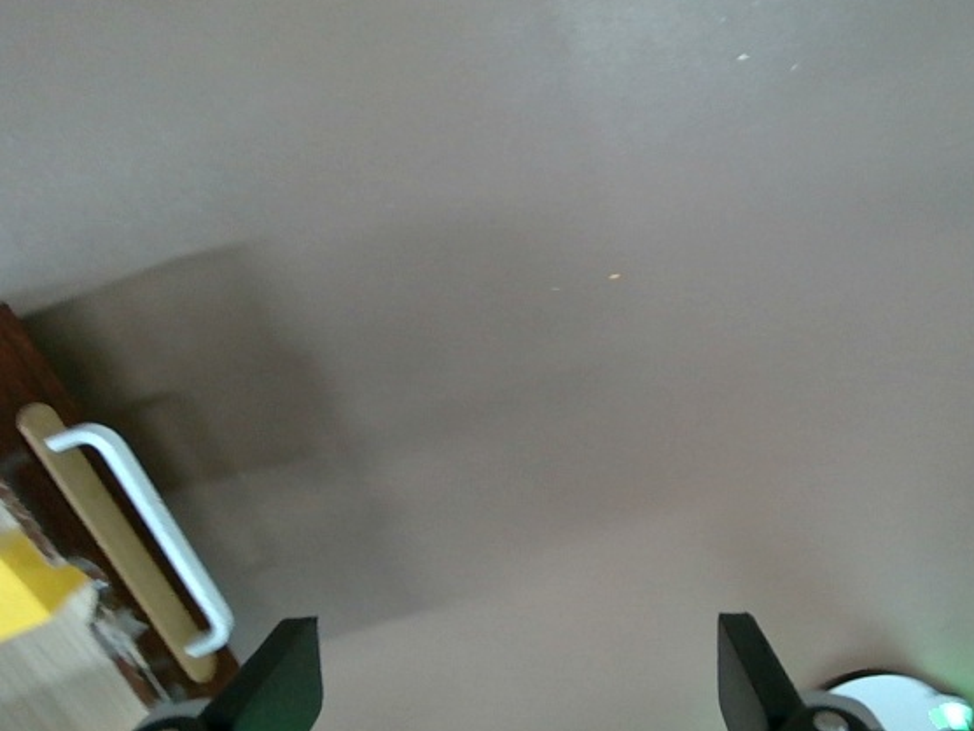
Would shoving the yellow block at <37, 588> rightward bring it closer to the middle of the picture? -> yes
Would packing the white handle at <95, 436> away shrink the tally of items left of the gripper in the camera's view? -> yes
